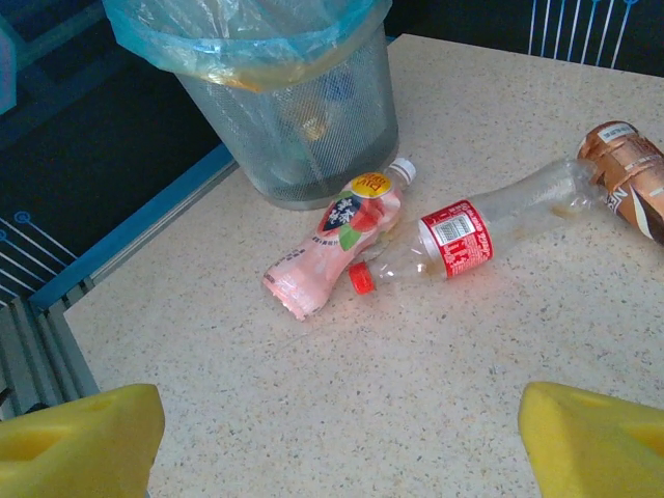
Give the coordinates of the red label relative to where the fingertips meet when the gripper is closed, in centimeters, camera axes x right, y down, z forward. (10.9, -5.7, 26.6)
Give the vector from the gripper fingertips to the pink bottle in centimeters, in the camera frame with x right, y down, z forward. (3.1, -7.7, 31.1)
